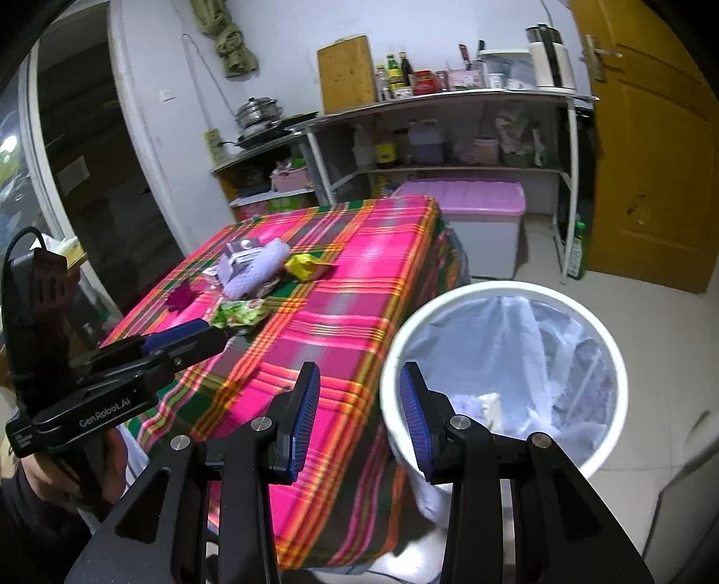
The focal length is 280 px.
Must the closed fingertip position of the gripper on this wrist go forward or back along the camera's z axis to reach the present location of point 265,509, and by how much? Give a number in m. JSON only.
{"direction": "back", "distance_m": 0.081}

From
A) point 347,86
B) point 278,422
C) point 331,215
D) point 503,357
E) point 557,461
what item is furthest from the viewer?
point 347,86

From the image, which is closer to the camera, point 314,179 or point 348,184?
point 314,179

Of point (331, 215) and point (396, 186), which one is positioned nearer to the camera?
point (331, 215)

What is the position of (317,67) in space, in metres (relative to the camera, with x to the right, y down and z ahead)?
(-0.233, -1.326, 1.134)

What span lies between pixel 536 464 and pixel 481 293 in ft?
0.880

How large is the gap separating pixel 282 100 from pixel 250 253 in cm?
159.8

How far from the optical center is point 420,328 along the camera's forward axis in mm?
288

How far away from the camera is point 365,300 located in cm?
29.9

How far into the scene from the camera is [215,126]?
126.3cm

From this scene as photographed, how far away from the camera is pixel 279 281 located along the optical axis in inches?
14.13

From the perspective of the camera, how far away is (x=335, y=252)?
0.405 metres

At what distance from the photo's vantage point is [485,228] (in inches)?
34.27

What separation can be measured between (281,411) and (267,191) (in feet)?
5.028

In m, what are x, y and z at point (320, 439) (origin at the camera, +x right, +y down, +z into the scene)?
(-0.028, 0.101, 0.184)

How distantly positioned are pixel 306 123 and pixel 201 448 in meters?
1.199

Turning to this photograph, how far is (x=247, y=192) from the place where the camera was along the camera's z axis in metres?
1.460

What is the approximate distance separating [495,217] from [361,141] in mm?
769

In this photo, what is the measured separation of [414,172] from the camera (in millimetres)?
1252

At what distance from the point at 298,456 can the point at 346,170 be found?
4.561 feet

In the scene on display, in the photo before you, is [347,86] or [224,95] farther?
[224,95]

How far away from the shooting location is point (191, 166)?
48.18 inches

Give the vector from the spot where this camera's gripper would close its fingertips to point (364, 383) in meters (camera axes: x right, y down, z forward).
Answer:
(0.004, 0.031, 0.093)

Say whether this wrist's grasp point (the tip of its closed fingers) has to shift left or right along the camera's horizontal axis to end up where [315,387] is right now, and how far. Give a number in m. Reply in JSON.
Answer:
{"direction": "left", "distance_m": 0.019}

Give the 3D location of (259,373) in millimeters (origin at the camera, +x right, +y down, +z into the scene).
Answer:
(-96, 69, 251)

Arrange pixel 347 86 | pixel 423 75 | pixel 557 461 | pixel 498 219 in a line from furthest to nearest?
1. pixel 347 86
2. pixel 423 75
3. pixel 498 219
4. pixel 557 461

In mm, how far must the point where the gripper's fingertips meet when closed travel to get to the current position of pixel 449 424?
59
